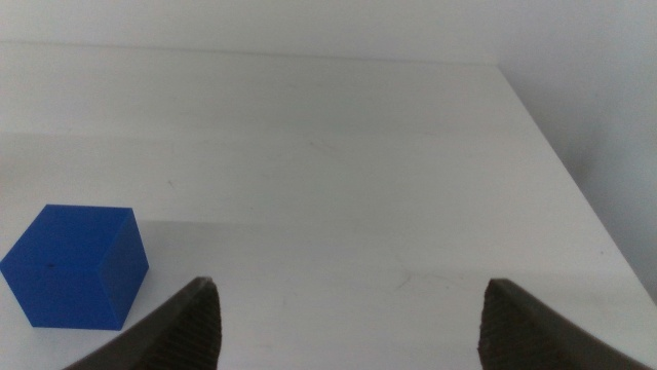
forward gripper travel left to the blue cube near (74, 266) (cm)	11.0
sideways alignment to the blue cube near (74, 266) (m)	0.138 to the left
